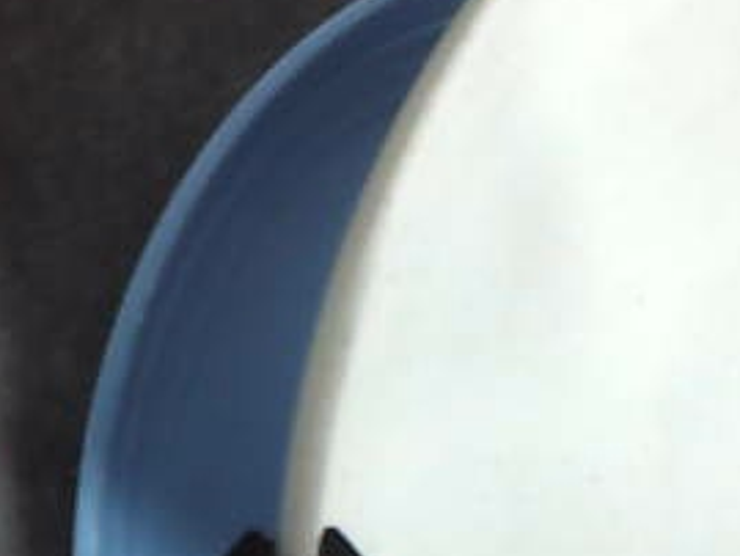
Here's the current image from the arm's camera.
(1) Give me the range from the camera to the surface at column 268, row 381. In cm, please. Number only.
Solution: 20.3
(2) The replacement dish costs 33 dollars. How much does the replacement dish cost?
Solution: The replacement dish costs 33 dollars.
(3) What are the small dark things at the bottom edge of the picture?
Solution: Probably the gripper's black finger tips
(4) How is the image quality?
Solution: The image is blurry, and the white area is very bright.
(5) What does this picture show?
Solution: A close view of a curved blue rim beside a large, bright white area, with a dark surface on the left and two black tips at the bottom edge.
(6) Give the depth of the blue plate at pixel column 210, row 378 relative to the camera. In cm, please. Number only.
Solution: 19.4
